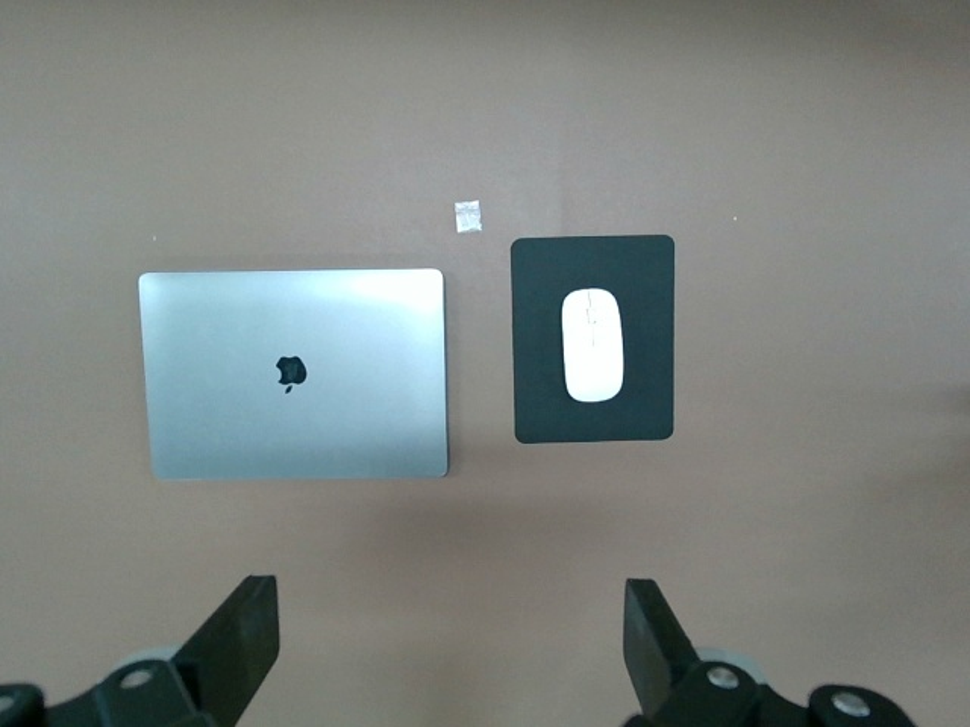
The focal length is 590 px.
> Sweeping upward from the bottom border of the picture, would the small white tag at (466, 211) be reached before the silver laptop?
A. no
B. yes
A.
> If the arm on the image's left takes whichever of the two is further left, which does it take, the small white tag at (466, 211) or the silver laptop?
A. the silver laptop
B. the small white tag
A.
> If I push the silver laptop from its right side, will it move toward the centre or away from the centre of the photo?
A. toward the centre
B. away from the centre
B.
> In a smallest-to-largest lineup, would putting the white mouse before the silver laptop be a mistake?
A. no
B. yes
A.
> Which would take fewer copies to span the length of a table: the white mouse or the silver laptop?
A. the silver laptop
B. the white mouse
A.
